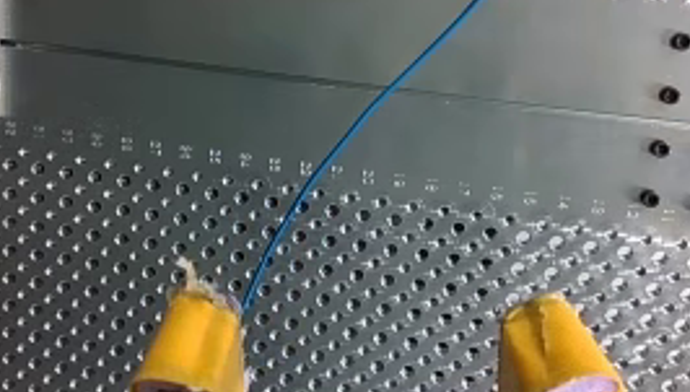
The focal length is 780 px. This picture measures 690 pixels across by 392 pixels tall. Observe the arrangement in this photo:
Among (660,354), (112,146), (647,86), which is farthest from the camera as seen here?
(112,146)

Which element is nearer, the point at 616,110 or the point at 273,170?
the point at 616,110

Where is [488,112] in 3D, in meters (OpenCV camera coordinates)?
(0.086, -0.049, 0.463)

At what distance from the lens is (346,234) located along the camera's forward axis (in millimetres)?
495

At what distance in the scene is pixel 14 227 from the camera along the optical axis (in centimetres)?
53.7

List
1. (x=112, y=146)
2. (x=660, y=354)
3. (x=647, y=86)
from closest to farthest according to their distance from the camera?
(x=647, y=86)
(x=660, y=354)
(x=112, y=146)

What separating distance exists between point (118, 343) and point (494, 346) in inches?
10.05

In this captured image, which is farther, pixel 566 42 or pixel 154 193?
pixel 154 193

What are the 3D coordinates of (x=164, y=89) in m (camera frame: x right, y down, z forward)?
(-0.114, -0.067, 0.497)

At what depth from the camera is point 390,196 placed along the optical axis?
0.485 metres

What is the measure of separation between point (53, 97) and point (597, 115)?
1.121 feet

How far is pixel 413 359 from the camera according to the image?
50.4 centimetres

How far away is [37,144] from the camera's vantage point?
521 millimetres

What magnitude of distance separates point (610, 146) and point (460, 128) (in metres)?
0.088

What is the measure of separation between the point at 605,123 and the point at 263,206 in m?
0.215

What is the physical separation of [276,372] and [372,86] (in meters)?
0.201

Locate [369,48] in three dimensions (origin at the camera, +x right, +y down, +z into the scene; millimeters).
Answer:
(15, -89, 468)

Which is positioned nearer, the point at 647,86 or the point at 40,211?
the point at 647,86

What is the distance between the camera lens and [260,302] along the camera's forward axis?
516 mm

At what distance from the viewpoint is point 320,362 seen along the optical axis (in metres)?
0.517

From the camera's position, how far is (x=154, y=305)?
1.739 feet

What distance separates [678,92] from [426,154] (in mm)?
146

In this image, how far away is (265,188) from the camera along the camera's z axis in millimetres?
498
